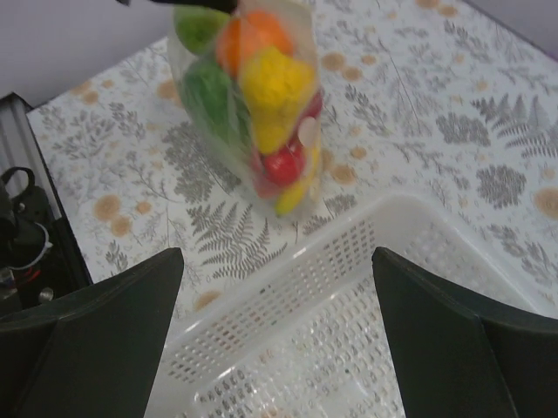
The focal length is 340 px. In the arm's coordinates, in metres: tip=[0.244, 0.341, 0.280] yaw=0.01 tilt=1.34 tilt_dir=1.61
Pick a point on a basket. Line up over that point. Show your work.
Basket: at (291, 346)
Spot straight below the gripper: (306, 334)
Offset right in the image: about -0.017 m
Offset up in the image: about -0.012 m
Image right, in the arm's axes = (cos(yaw), sin(yaw)) = (cos(0.01), sin(0.01)) = (1.000, 0.010)
Image up, in the arm's axes = (-sin(yaw), cos(yaw)) = (-0.010, 1.000)
Move = offset right * image right + offset up * image up = -0.017 * (1.000, 0.010) + (-0.012) * (-0.010, 1.000) = (-0.017, -0.012) m
Goal = tip + move = (0.244, 0.341) + (-0.017, -0.012) = (0.227, 0.329) m
Length of the move = sqrt((-0.017)^2 + (-0.012)^2) = 0.021 m
Already lined up (within 0.02 m)? 0.021 >= 0.02, so no
